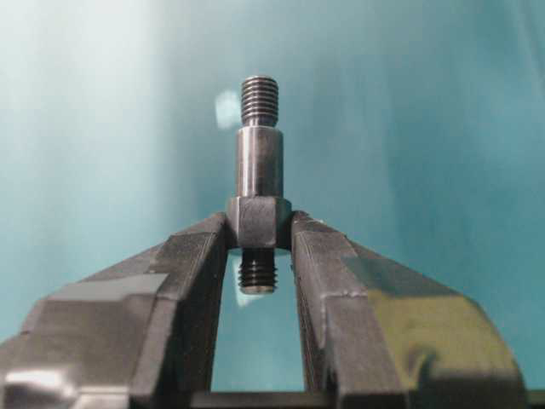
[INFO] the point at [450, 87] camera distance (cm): 24.8
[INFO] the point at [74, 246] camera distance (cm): 25.1
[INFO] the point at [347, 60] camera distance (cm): 25.1
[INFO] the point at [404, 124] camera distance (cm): 24.8
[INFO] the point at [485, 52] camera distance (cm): 24.9
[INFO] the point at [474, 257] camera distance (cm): 24.2
